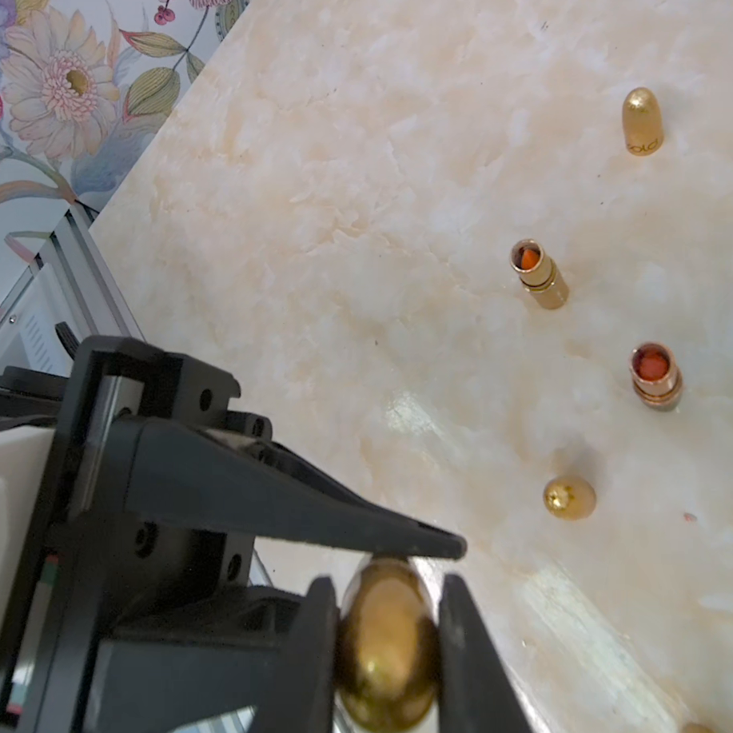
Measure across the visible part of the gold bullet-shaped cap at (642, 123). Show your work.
True size ~ 3.6 cm
Opposite edges: (638, 88), (646, 155)
Size in pixels = sqrt((646 - 638)**2 + (155 - 88)**2) = 67 px
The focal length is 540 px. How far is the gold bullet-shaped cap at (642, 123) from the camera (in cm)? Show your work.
Distance = focal length * true size / size in pixels = 540 * 3.6 / 67 = 29.0 cm
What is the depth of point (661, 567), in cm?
24.4
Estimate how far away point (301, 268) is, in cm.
40.2
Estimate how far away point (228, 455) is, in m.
0.123
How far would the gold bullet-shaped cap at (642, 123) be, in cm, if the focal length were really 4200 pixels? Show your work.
Distance = focal length * true size / size in pixels = 4200 * 3.6 / 67 = 225.7 cm
